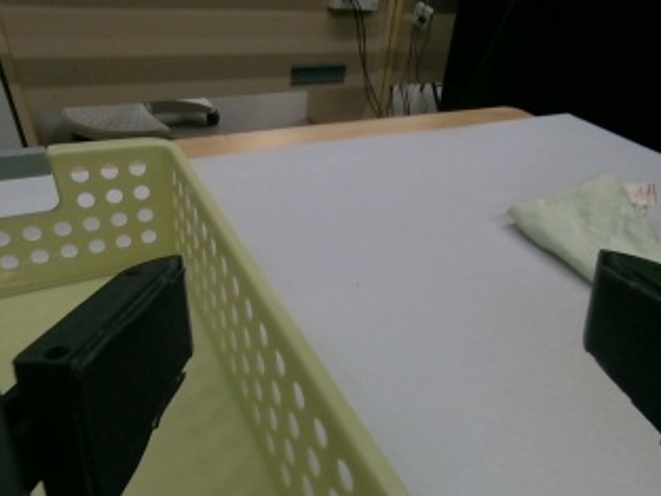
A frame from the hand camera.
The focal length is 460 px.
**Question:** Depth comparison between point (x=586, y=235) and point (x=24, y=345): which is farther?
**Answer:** point (x=586, y=235)

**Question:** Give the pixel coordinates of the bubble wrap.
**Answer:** bubble wrap not visible

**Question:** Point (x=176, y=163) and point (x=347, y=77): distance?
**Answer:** about 152.6 cm

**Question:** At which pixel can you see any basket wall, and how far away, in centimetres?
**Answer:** (x=241, y=311), 19.0 cm

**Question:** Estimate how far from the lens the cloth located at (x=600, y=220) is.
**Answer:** about 36.7 cm

